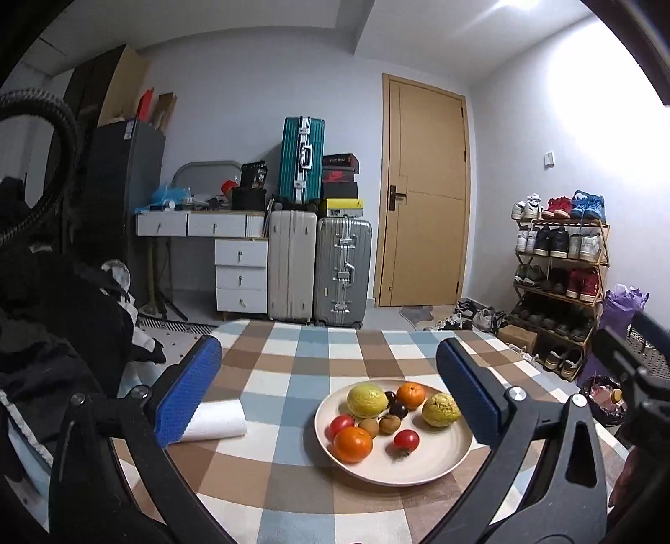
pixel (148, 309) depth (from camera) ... 162.6 centimetres
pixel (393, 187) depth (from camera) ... 212.4 centimetres
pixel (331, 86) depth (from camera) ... 191.6 centimetres
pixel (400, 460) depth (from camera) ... 21.8 centimetres
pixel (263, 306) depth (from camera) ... 164.2 centimetres
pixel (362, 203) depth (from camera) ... 175.0 centimetres
